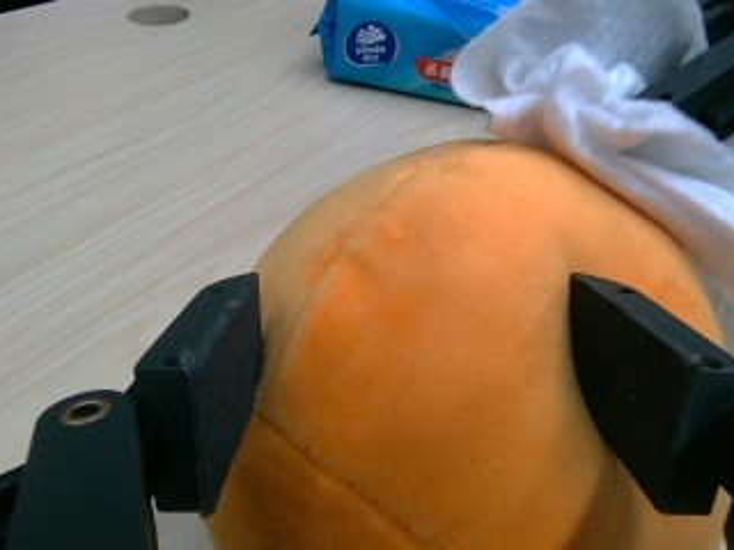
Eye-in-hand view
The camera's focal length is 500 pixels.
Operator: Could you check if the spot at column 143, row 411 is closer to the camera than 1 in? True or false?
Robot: false
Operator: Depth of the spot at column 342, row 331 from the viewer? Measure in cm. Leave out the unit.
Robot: 9
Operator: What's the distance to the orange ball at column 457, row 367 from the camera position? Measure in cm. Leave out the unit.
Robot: 8
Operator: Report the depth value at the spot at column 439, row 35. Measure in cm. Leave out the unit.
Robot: 31
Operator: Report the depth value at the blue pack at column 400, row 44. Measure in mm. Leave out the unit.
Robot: 316
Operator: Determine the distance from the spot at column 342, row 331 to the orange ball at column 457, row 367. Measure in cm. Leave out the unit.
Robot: 2
